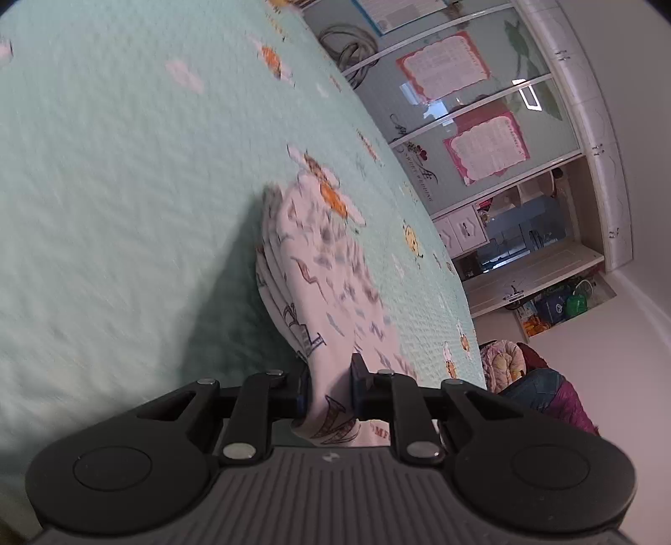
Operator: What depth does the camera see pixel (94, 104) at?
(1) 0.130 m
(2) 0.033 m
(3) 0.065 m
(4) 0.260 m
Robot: (1)
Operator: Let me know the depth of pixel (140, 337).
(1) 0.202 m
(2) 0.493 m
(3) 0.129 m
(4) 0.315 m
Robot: (3)
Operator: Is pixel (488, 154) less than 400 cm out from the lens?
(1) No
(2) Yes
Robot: (2)
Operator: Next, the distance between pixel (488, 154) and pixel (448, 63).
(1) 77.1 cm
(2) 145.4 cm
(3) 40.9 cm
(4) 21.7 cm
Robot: (1)
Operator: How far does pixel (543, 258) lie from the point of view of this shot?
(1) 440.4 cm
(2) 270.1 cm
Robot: (2)
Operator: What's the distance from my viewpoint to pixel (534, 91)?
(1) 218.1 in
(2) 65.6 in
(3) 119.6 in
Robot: (2)
